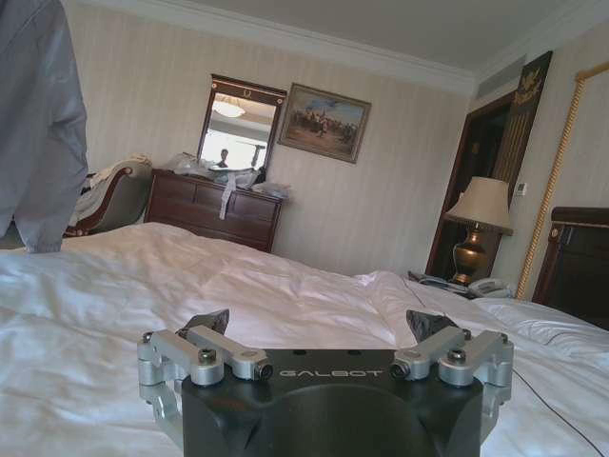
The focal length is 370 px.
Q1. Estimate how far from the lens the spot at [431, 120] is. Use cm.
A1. Somewhere near 375.6 cm.

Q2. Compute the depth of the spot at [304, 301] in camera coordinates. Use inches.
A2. Approximately 46.1 in.

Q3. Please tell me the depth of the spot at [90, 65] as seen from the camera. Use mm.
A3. 3695 mm.

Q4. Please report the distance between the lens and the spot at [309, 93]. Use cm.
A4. Depth: 371.9 cm.

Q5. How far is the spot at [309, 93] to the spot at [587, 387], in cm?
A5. Roughly 346.9 cm in a straight line.

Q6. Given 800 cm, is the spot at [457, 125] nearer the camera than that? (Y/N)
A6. Y

